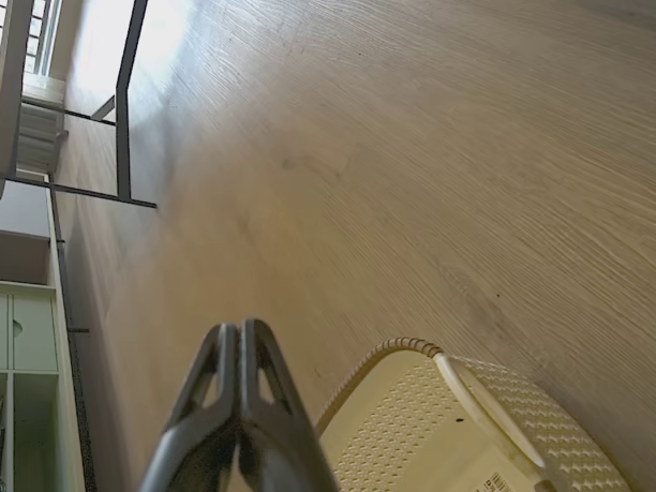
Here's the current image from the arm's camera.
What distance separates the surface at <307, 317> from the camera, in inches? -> 32.8 in
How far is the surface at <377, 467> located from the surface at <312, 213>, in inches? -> 16.8 in
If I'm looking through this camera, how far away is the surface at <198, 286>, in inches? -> 46.5 in
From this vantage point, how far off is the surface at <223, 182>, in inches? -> 45.4 in
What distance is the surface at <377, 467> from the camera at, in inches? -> 21.5 in
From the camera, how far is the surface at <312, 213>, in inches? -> 34.0 in
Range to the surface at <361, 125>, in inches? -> 31.3 in
